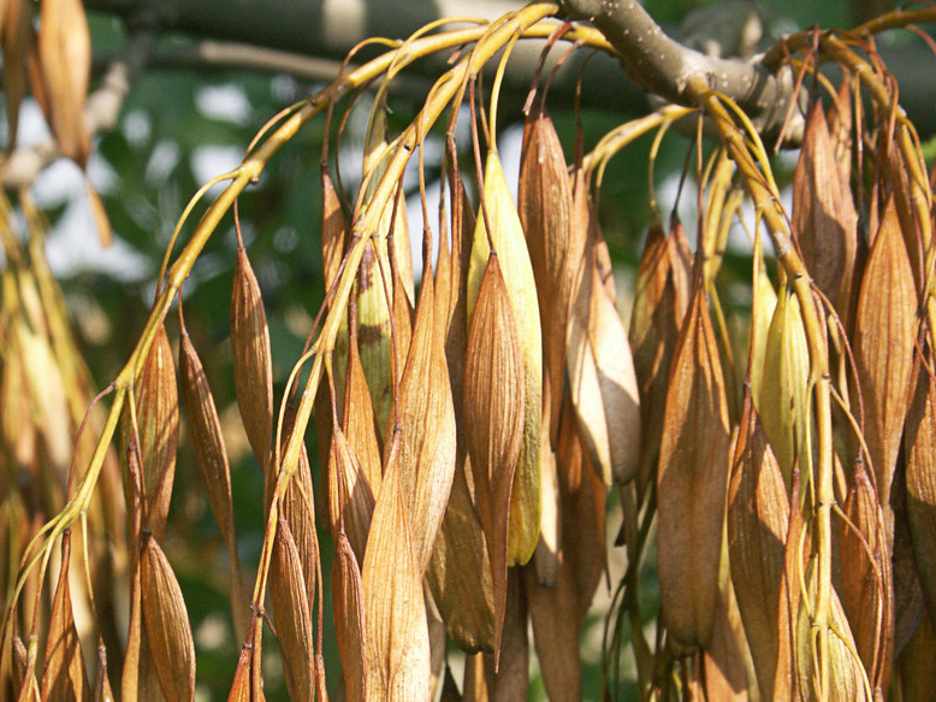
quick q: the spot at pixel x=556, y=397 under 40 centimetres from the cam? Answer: Yes.
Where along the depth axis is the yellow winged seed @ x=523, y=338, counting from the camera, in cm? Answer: 17.5 centimetres.
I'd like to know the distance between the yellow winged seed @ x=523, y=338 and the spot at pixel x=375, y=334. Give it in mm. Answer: 15 millimetres.
